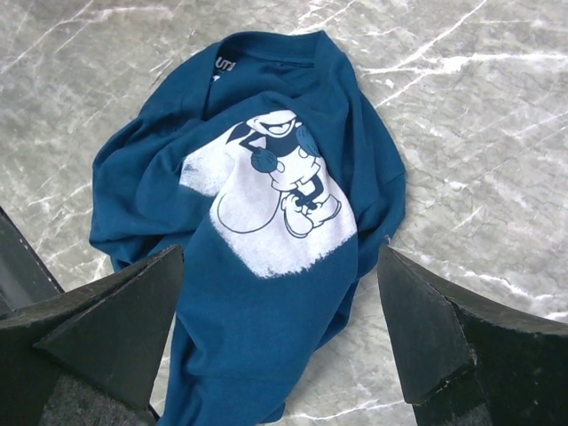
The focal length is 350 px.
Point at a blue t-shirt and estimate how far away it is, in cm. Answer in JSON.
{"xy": [257, 161], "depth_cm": 25.3}
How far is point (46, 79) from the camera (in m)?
0.42
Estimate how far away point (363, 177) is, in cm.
27.0
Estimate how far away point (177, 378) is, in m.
0.29
